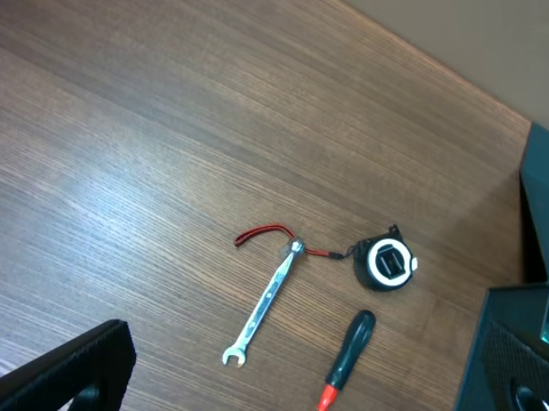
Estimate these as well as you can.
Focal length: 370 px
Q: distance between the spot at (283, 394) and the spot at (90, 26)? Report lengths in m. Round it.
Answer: 0.41 meters
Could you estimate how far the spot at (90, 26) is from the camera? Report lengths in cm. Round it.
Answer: 40 centimeters
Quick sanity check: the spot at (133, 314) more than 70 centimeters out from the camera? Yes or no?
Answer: no
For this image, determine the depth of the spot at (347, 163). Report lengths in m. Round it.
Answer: 0.41 meters
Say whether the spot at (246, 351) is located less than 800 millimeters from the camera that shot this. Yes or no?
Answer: yes
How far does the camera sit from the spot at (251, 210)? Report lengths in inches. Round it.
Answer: 15 inches
